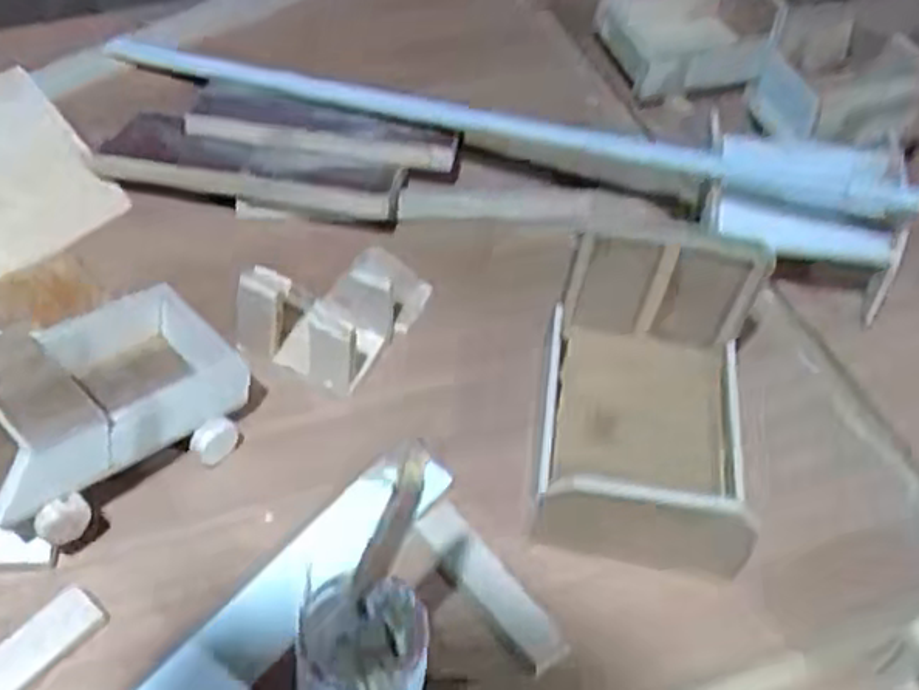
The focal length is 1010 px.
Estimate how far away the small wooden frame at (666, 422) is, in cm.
62.0
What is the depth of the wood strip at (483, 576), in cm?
59.0
